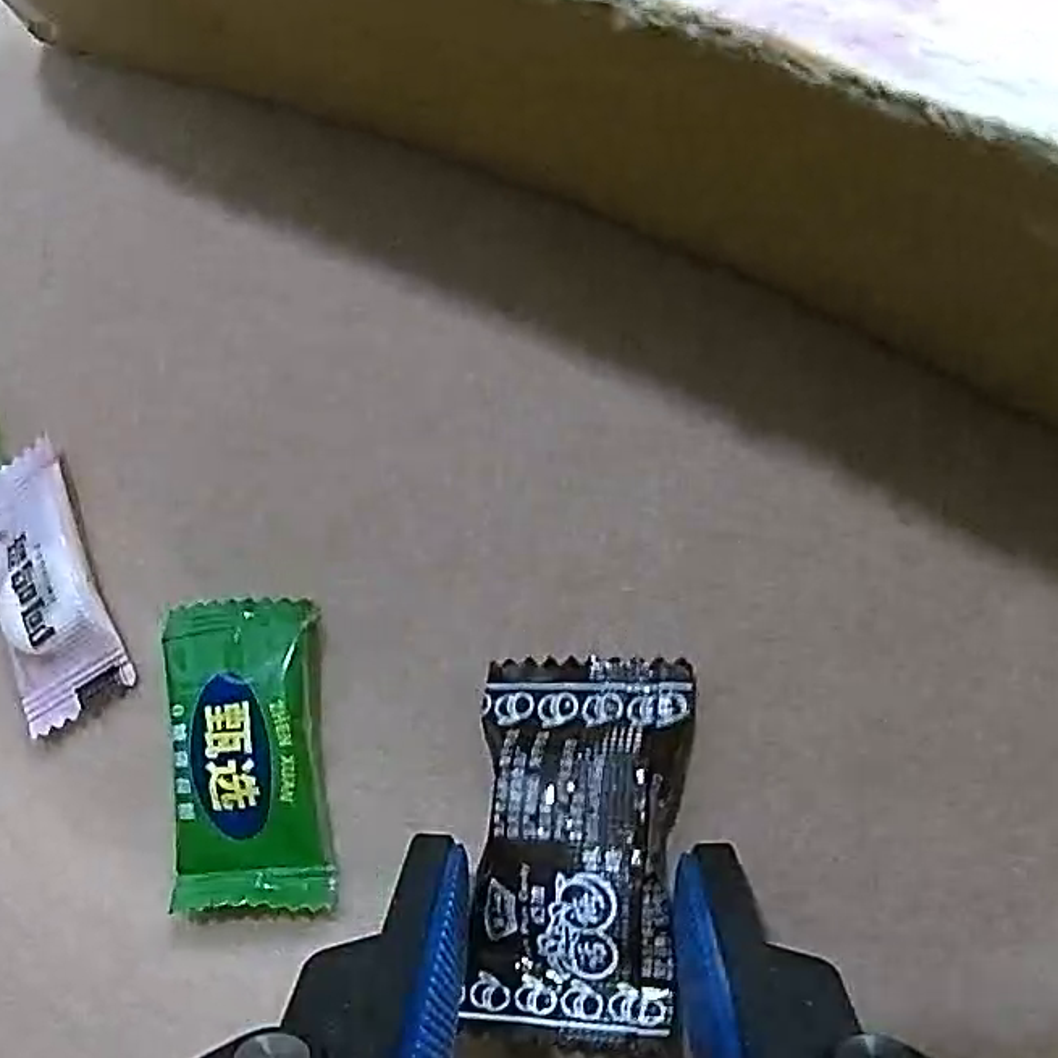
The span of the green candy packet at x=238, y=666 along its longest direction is 1.8 inches.
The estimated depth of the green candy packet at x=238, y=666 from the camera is 5.5 inches.
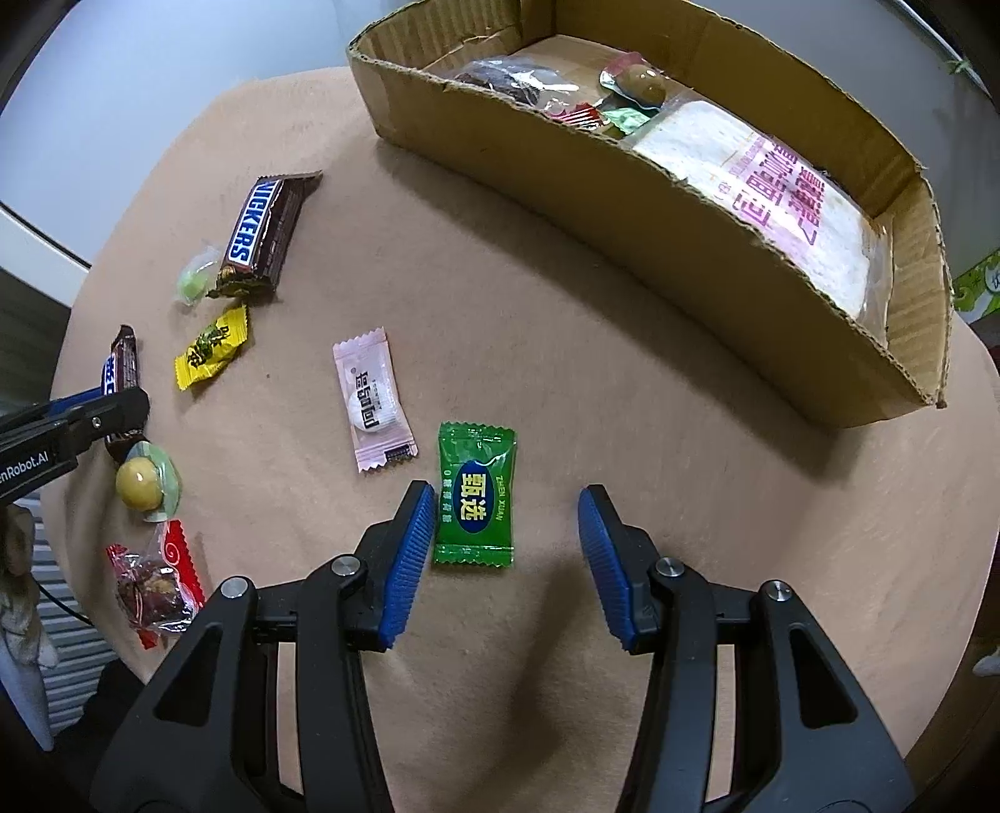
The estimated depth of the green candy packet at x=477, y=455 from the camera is 4.8 inches.
